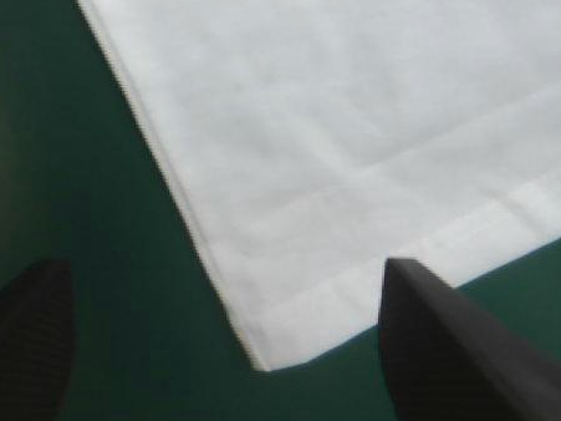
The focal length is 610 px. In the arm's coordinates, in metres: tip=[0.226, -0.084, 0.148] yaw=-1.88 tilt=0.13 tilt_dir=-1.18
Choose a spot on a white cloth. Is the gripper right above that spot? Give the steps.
White cloth: pixel (367, 59)
Spot straight below the gripper: (202, 167)
Gap right in the image ≈ 0.054 m
Gap up in the image ≈ 0.033 m
Image right, in the arm's axes = (cos(yaw), sin(yaw)) = (cos(-1.88), sin(-1.88)) = (-0.304, -0.953)
Image up, in the arm's axes = (-sin(yaw), cos(yaw)) = (0.953, -0.304)
Move = gap right * image right + gap up * image up = 0.054 * (-0.304, -0.953) + 0.033 * (0.953, -0.304) = (0.015, -0.061) m
Target = tip + move = (0.226, -0.084) + (0.015, -0.061) = (0.241, -0.145) m
Distance to move = sqrt(0.015^2 + (-0.061)^2) = 0.063 m
Lined up (within 0.02 m)? 0.063 >= 0.02, so no
